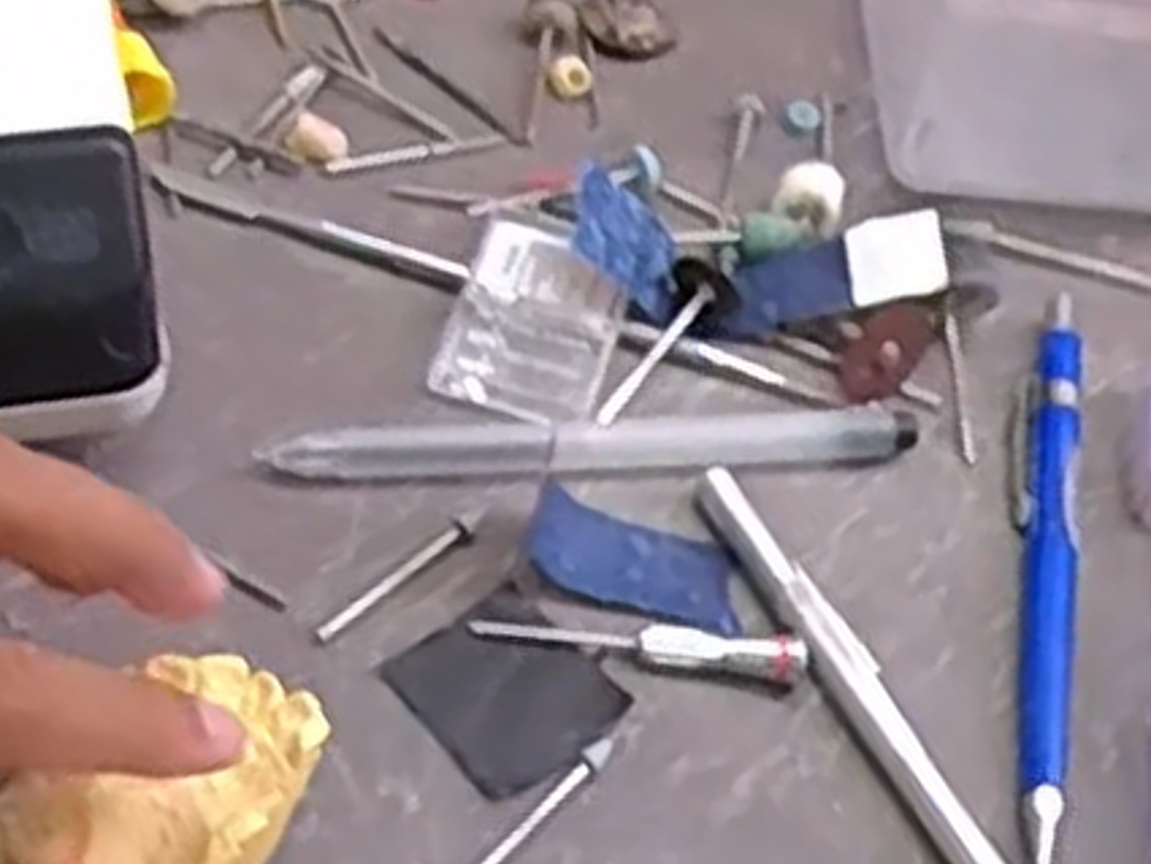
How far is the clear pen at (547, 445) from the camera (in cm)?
38.3
